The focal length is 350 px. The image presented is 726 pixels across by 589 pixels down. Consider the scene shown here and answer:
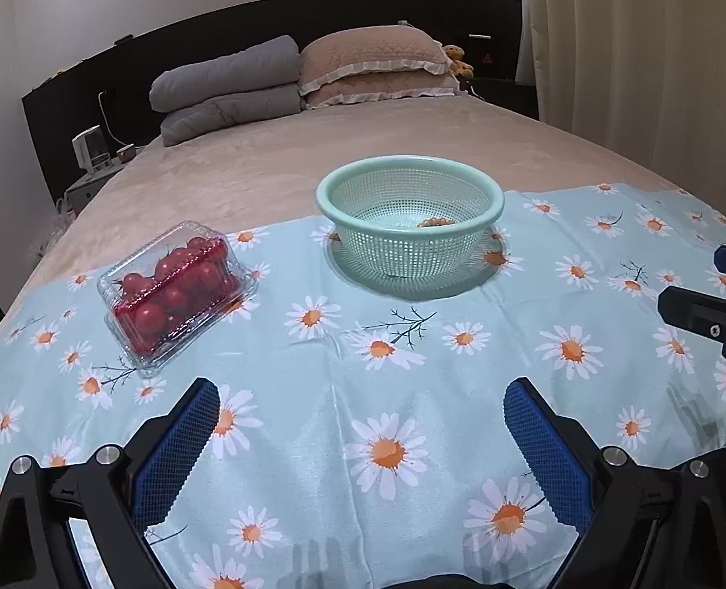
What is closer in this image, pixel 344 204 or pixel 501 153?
pixel 344 204

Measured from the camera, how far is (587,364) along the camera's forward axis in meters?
0.261

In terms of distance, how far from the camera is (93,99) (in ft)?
4.215

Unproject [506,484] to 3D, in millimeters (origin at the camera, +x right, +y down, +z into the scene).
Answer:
(96, 129, 200)

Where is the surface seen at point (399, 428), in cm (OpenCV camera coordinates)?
(2.6, 9.7, 24.1)

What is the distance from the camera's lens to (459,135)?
2.601ft

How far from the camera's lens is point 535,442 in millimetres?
87

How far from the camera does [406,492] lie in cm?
20.6

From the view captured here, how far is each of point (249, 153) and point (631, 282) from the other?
0.867 m

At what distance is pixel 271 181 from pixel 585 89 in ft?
4.883

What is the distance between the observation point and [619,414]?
22.0cm

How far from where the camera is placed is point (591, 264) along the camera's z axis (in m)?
0.363

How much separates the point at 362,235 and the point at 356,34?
144.2 centimetres

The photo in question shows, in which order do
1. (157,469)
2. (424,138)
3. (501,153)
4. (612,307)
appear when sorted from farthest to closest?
(424,138) > (501,153) > (612,307) > (157,469)

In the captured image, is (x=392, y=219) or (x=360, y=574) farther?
(x=392, y=219)

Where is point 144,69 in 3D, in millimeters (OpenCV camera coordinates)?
(-1132, -1149, 1293)

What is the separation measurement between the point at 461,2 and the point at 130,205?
194.0 centimetres

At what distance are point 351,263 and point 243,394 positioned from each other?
0.639 ft

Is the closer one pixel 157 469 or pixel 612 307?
pixel 157 469

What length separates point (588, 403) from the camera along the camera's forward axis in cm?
23.3

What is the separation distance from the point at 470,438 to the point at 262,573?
0.560 ft

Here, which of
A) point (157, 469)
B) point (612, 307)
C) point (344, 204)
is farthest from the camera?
point (344, 204)

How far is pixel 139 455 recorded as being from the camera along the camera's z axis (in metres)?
0.066
